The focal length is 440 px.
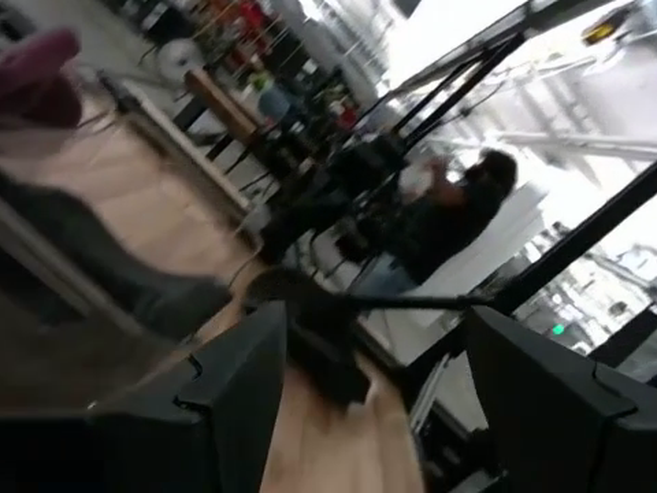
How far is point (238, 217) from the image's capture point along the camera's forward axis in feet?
2.977

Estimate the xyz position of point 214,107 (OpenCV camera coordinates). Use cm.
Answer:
(-54.1, -66.0, 213.6)

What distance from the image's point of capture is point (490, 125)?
4727 mm

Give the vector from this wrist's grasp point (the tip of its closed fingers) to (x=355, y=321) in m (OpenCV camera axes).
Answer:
(0.037, 0.125, 0.750)

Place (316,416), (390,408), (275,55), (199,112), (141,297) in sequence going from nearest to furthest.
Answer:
(141,297)
(316,416)
(390,408)
(199,112)
(275,55)

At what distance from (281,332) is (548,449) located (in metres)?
0.055

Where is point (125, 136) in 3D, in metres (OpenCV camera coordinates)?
(-0.328, -0.178, 0.729)

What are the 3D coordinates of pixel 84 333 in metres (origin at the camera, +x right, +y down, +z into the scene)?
(-0.117, 0.042, 0.216)

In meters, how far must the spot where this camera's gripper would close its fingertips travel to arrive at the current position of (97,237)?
0.381

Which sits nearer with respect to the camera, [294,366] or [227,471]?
[227,471]

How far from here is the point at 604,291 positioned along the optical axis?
422.3 centimetres

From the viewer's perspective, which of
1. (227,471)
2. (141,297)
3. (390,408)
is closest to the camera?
(227,471)

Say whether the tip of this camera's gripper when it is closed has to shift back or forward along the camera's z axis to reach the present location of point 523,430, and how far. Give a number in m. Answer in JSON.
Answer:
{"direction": "back", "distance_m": 0.032}

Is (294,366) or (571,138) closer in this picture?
(294,366)

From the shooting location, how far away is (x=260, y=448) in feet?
0.279

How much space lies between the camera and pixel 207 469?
61 mm

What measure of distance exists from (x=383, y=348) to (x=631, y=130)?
414.0 cm

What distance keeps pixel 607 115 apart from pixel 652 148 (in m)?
0.524

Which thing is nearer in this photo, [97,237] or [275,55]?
[97,237]

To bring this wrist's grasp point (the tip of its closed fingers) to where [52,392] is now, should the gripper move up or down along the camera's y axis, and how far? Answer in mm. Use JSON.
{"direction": "down", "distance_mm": 58}

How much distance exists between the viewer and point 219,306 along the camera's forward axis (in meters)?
0.304

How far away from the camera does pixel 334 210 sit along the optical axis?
586 mm

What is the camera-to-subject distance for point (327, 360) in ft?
1.860

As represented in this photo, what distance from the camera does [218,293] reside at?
12.06 inches

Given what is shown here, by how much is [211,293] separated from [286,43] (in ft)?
14.346

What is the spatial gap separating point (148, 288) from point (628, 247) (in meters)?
4.941

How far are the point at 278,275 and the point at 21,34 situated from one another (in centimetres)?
44.3
